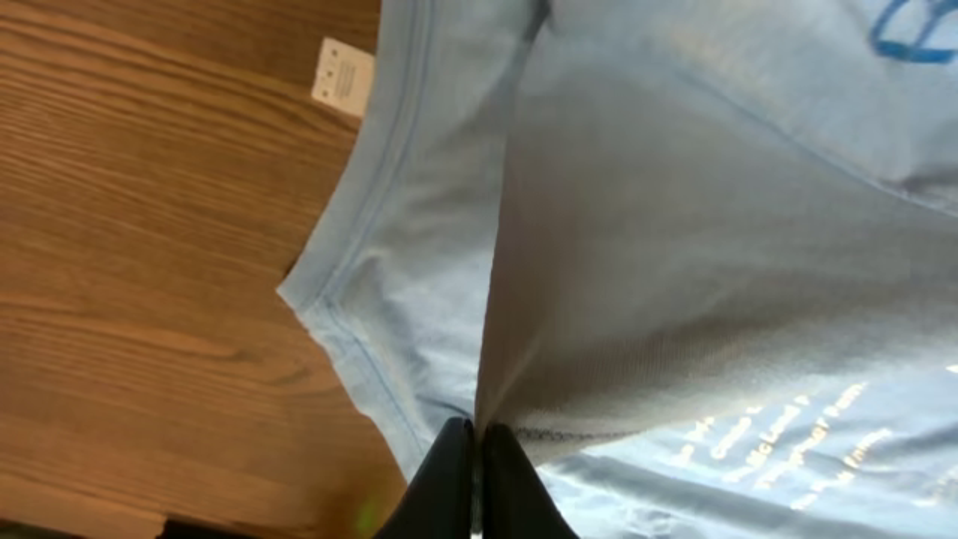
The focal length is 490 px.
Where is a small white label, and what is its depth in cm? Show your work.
Pixel: (348, 65)
Edges: (335, 106), (352, 46)
Size in the image = sqrt((352 - 335)^2 + (106 - 46)^2) = 62 px
Real size: about 2.5 cm
Distance from the camera = focal length * real size / size in the image = 490 * 2.5 / 62 = 19.8 cm
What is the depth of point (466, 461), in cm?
7.6
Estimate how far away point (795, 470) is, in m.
0.292
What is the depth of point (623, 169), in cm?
20.9
